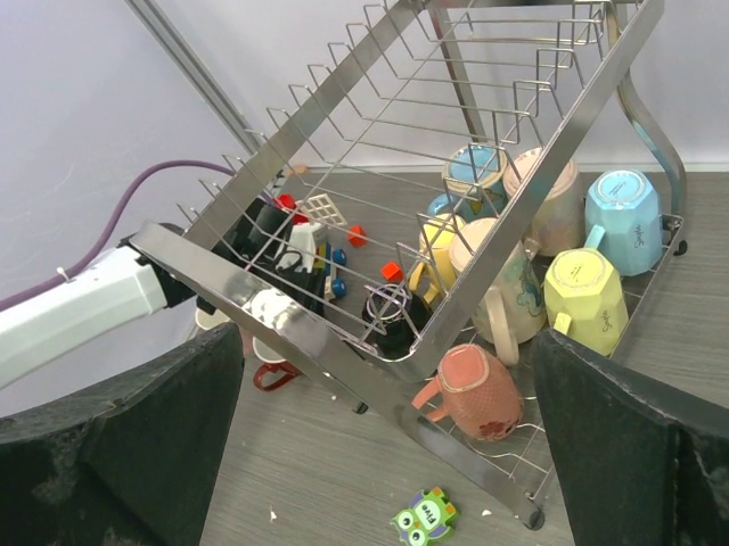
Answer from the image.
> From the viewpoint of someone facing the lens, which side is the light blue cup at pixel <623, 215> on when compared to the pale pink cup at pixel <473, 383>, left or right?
Left
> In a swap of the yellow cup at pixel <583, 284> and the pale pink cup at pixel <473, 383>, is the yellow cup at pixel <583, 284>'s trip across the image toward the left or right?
Left
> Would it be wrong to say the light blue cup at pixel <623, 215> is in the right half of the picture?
No
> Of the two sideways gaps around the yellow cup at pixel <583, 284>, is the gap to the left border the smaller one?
No
